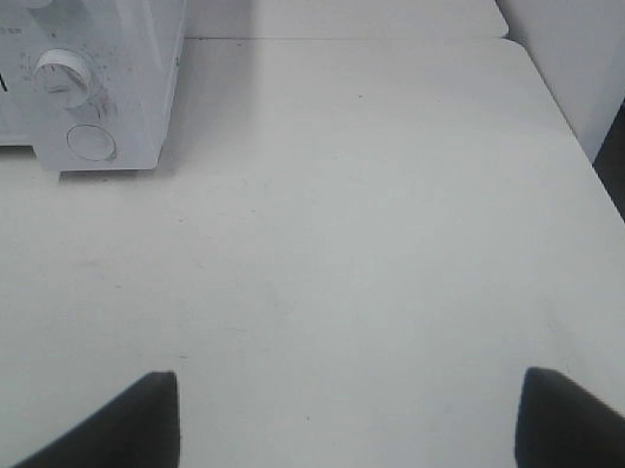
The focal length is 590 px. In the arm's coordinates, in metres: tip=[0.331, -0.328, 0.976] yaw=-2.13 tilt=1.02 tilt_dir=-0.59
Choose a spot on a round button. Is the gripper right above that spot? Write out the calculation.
Round button: pixel (88, 141)
Spot straight below the gripper: below the image
Gap right in the image ≈ -0.188 m
Gap up in the image ≈ 0.317 m
Image right, in the arm's axes = (cos(yaw), sin(yaw)) = (cos(-2.13), sin(-2.13)) = (-0.531, -0.848)
Image up, in the arm's axes = (-sin(yaw), cos(yaw)) = (0.848, -0.531)
Move = gap right * image right + gap up * image up = -0.188 * (-0.531, -0.848) + 0.317 * (0.848, -0.531) = (0.369, -0.009) m
Target = tip + move = (0.331, -0.328) + (0.369, -0.009) = (0.700, -0.337) m
Length of the move = sqrt(0.369^2 + (-0.009)^2) = 0.369 m
Lined up (within 0.02 m)? 0.369 >= 0.02, so no
